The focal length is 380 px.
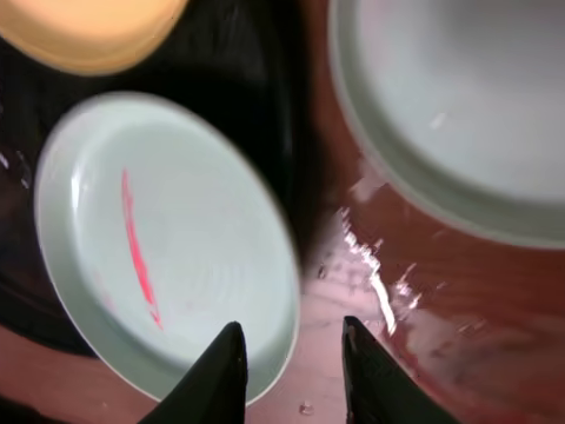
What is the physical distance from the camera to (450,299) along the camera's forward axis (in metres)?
0.208

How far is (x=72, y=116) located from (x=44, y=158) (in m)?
0.033

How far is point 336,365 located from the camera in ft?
0.819

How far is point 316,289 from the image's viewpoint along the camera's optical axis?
230 millimetres

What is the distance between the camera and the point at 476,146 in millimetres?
168

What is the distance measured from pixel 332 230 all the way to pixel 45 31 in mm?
186

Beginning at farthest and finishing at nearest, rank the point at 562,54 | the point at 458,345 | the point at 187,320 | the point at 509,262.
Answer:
1. the point at 187,320
2. the point at 458,345
3. the point at 509,262
4. the point at 562,54

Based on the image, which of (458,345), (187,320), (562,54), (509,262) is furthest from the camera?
(187,320)

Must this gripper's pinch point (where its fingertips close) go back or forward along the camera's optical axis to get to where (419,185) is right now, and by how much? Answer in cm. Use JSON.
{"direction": "forward", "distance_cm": 8.5}

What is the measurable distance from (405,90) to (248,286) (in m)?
0.136

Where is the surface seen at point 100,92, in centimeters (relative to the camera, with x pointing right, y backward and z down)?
(-10.4, -21.7, -6.8)

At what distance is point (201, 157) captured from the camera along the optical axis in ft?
0.688

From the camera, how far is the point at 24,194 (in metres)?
0.269

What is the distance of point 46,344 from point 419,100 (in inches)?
13.84

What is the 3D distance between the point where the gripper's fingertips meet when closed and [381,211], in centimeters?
12.2

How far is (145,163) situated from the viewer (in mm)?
225

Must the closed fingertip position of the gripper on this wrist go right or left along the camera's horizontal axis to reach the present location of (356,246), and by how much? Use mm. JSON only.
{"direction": "right", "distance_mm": 41}

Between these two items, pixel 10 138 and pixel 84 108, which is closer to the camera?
pixel 84 108

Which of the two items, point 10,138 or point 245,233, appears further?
point 10,138

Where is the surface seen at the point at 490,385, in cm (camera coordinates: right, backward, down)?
(12.2, -22.2, 10.2)

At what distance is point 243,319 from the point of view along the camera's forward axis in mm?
233

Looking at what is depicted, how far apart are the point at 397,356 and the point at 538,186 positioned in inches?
4.98

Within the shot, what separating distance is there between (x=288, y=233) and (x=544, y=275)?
129 millimetres

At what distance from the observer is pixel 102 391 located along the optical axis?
13.61 inches

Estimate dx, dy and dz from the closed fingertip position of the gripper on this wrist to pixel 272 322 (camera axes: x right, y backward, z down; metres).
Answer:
(-0.006, -0.127, 0.029)

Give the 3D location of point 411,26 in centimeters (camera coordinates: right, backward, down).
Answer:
(5.3, -15.7, -7.7)

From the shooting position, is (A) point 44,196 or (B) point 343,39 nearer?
(B) point 343,39
